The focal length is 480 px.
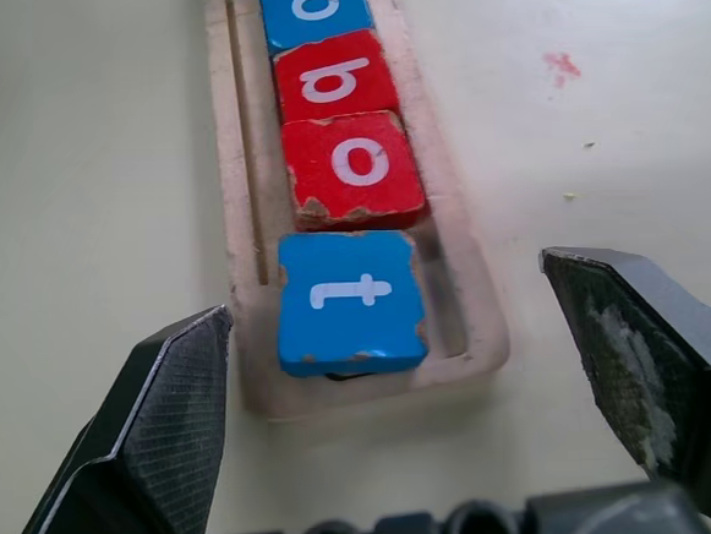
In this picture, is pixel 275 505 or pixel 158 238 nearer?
pixel 275 505

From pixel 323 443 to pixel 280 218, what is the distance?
2.13 inches

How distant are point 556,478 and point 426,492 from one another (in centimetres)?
2.7

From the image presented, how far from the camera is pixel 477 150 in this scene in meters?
0.14

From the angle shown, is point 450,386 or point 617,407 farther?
point 450,386

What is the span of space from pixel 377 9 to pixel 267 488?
137 millimetres

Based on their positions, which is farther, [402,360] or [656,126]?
[656,126]

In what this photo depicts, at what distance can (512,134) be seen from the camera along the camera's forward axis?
0.14 m

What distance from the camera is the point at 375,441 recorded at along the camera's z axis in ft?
0.33

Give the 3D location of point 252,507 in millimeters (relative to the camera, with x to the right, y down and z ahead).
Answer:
(-21, 48, 95)

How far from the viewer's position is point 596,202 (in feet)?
0.42

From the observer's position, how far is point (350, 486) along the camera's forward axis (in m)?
0.10

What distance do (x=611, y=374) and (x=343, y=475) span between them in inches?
2.14

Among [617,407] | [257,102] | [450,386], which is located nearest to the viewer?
[617,407]

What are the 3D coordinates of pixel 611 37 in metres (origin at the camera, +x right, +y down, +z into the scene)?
(0.080, -0.072, 0.152)

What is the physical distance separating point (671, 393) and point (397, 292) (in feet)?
0.17

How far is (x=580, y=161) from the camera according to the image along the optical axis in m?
0.13

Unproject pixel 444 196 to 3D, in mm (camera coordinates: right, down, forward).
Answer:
(22, -17, 121)

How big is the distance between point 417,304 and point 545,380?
0.03 meters

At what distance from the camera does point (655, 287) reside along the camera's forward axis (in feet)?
0.23

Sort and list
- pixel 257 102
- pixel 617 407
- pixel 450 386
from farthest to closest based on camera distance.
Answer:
pixel 257 102, pixel 450 386, pixel 617 407

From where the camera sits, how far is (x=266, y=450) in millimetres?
99

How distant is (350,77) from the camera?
0.427ft
